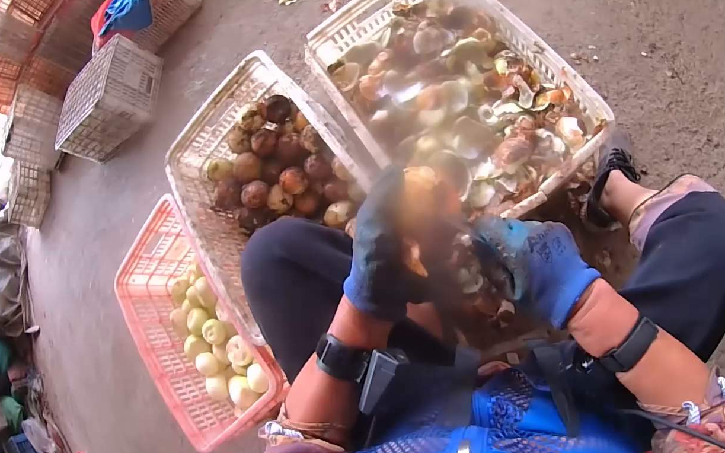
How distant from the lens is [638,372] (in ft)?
0.783

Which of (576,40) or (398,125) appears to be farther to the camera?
(576,40)

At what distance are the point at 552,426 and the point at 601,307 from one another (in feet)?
0.436

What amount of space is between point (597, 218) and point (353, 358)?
0.561 m

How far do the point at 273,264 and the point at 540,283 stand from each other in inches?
10.50

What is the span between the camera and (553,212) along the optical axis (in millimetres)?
686

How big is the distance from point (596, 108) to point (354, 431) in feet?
1.824

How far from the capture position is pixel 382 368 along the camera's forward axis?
31.4 centimetres

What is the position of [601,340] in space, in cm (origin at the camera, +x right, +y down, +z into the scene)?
(20.9, 10.6, 26.5)

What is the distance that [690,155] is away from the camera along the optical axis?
562mm

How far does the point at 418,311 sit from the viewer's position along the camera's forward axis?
632 millimetres

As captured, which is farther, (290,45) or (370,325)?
(290,45)

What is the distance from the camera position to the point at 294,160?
80.9cm

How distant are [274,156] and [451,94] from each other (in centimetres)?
42.1

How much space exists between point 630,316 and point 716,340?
0.144 metres

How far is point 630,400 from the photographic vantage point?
0.824ft

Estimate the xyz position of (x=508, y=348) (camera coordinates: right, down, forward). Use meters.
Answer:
(0.299, 0.260, 0.693)

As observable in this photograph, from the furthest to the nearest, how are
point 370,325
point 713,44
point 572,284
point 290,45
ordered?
point 290,45
point 713,44
point 370,325
point 572,284

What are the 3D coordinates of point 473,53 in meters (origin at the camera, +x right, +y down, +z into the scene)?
(0.187, -0.311, 0.578)

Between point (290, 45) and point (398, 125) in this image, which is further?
point (290, 45)

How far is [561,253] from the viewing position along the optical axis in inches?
11.53

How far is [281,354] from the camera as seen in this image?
41.1 cm

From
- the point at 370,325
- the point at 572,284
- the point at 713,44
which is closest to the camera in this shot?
the point at 572,284
